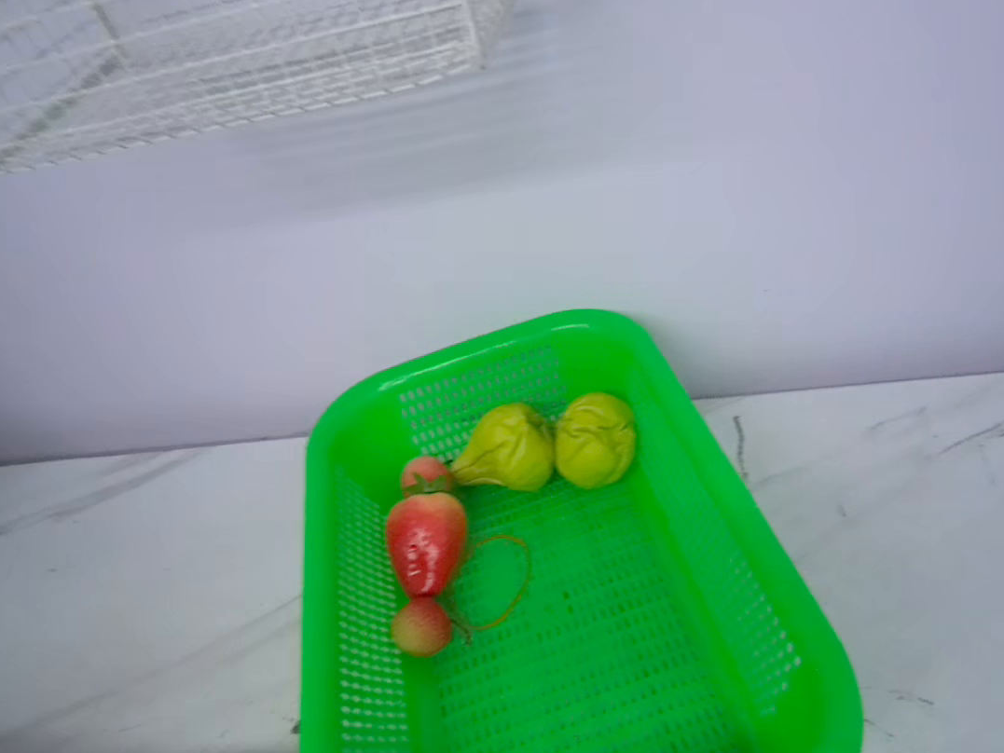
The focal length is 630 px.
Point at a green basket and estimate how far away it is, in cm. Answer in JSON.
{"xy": [831, 698], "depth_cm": 28.6}
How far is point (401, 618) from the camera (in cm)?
42.0
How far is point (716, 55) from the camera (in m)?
0.39
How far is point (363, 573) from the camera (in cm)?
42.4
